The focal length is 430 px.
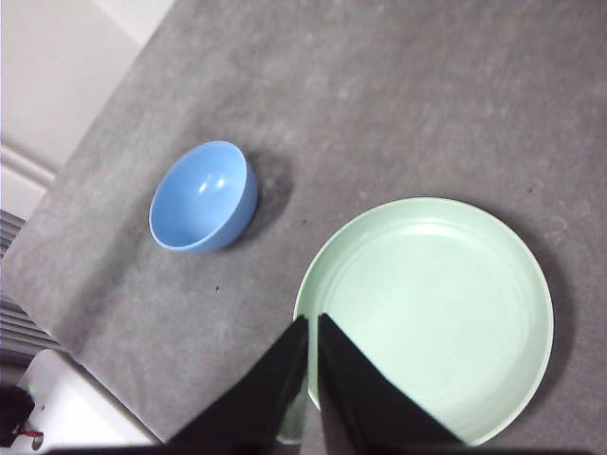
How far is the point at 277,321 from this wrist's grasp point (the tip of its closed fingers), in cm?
29.6

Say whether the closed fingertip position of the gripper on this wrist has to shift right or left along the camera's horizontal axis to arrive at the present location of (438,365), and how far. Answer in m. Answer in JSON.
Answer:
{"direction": "right", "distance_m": 0.095}

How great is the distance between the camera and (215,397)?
406 mm

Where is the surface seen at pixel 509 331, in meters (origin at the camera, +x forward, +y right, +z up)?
(0.310, 0.143, -0.076)

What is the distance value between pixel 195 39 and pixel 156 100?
5.20 inches

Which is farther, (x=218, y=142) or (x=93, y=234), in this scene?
(x=93, y=234)

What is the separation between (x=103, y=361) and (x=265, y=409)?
0.50m

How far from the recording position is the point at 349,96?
500 mm

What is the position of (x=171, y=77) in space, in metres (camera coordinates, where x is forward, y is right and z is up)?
(0.725, -0.236, 0.252)

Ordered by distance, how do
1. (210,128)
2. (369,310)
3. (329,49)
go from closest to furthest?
1. (369,310)
2. (329,49)
3. (210,128)

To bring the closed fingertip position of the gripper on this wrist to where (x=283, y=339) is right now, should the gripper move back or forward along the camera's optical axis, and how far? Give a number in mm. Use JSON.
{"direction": "back", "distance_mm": 19}

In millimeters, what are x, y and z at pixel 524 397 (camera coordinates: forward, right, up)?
(273, 136, -109)

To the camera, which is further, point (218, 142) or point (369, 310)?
point (218, 142)

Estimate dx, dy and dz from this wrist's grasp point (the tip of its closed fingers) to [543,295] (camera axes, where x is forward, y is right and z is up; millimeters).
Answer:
(168, 157, -17)

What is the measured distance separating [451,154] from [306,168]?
158mm

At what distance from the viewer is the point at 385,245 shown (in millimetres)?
384

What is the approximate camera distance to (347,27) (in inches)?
21.96

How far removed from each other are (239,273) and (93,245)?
0.922 ft

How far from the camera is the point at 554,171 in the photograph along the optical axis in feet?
1.15

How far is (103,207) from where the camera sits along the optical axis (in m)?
0.65

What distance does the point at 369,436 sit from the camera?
0.07 meters

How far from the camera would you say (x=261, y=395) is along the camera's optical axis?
0.08m

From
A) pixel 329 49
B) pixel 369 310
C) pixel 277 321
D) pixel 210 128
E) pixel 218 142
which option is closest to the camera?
pixel 369 310

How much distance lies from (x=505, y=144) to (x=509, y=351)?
0.594 feet

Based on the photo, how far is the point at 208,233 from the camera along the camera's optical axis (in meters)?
0.50

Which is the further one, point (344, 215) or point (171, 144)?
point (171, 144)

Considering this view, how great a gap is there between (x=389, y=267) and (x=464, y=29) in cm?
27.9
